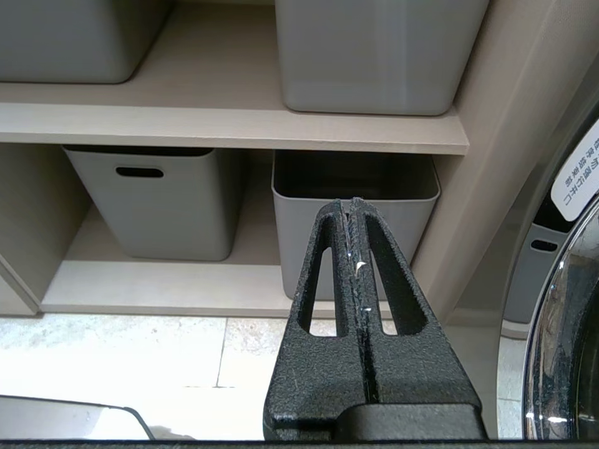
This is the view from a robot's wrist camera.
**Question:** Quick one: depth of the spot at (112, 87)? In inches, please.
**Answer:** Close to 23.0 inches.

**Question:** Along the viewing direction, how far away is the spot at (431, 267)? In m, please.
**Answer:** About 0.643 meters.

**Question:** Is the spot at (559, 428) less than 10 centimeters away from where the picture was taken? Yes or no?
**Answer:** no

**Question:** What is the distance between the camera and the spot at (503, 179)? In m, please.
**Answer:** It's 0.471 meters away.

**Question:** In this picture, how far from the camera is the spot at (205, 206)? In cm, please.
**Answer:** Roughly 74.0 centimeters from the viewpoint.

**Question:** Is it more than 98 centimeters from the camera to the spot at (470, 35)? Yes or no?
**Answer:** no

